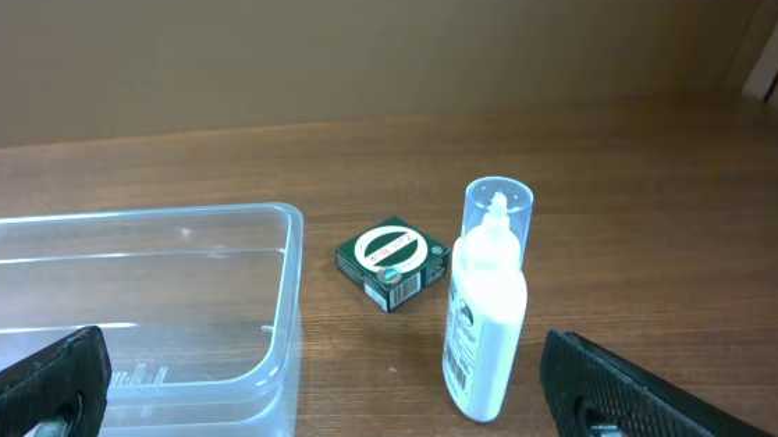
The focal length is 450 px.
**To tap the bottle at 487,285 on the edge farthest from the gripper, which edge should the gripper aim for, right or left as seen by the camera?**
right

**To line up the gripper with the bottle at 487,285, which way, left or right, should the gripper be moved in the camera's view?**
right

**With the gripper at the image centre, which of its sides is less likely to bump the container at 176,276, left or right?**
right

